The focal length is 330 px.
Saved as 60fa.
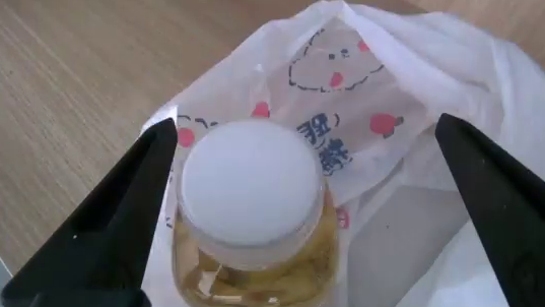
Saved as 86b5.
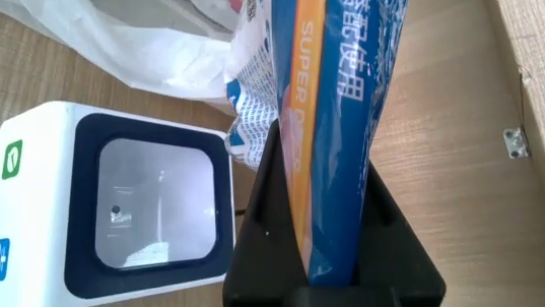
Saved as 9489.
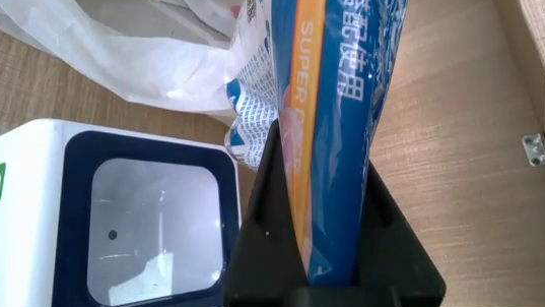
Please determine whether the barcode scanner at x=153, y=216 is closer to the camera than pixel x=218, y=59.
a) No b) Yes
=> b
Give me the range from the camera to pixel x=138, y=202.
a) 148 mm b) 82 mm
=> a
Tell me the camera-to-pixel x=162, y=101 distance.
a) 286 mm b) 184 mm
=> b
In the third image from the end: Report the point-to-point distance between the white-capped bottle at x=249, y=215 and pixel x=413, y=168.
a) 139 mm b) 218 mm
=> b
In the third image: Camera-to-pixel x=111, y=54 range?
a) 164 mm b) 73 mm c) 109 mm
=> a
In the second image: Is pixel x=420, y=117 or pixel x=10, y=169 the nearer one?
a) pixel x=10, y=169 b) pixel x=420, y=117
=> a
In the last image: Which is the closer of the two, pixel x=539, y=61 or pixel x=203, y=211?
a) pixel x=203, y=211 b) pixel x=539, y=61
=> a
